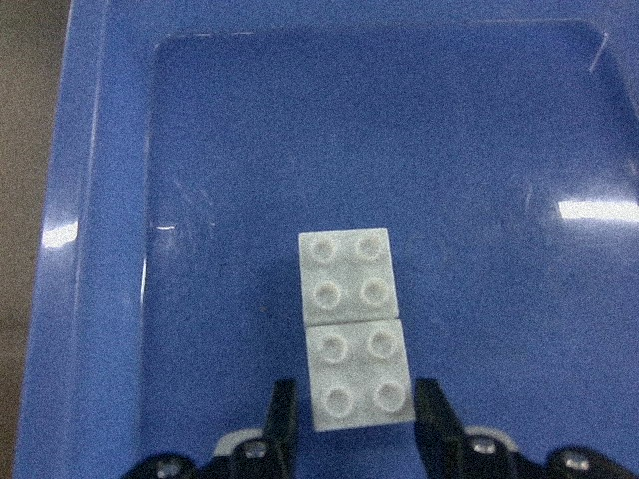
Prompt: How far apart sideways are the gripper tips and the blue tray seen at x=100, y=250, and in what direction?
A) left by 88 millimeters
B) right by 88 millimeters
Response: A) left by 88 millimeters

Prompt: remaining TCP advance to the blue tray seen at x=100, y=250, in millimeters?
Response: 6 millimeters

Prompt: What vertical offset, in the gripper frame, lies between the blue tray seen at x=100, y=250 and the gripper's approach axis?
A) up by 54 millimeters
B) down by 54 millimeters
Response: A) up by 54 millimeters

